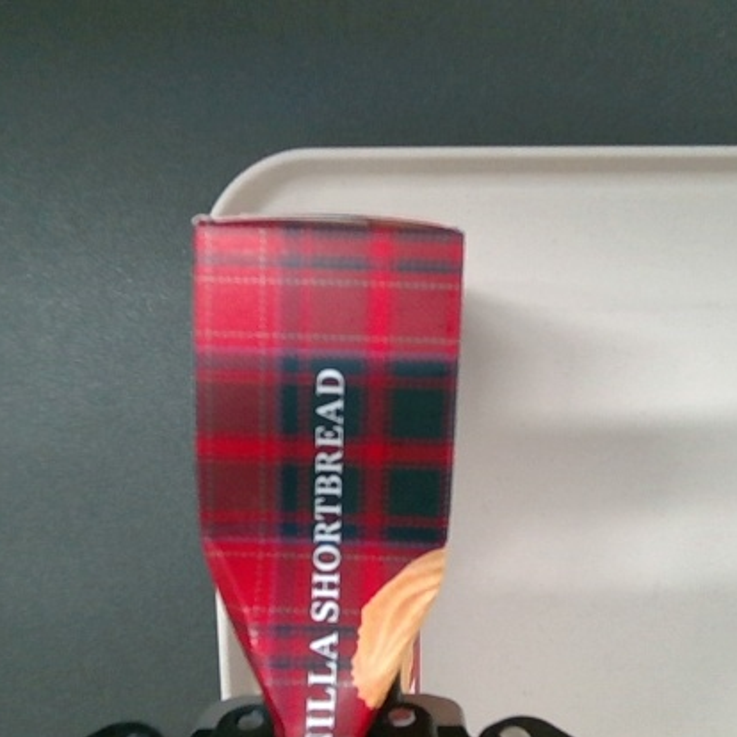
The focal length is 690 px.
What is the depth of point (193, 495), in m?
0.226
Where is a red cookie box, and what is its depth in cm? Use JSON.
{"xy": [332, 447], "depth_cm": 9.6}
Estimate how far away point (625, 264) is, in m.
0.225
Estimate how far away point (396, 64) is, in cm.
21.6
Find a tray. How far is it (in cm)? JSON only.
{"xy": [668, 447], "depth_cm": 23.1}
